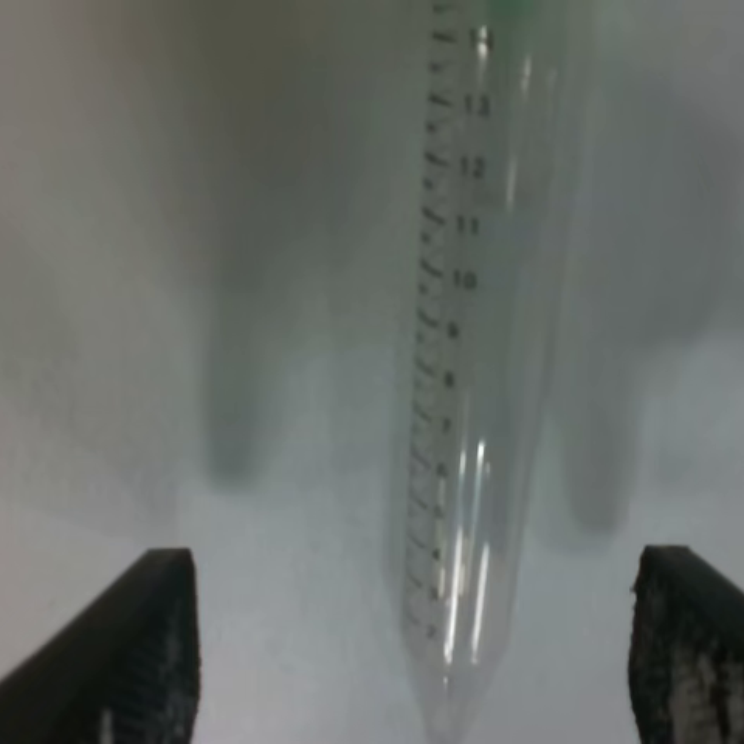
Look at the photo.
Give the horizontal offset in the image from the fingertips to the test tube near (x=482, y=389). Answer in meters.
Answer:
Right 0.012 m
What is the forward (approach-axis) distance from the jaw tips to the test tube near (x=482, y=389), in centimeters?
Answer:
2.2 cm
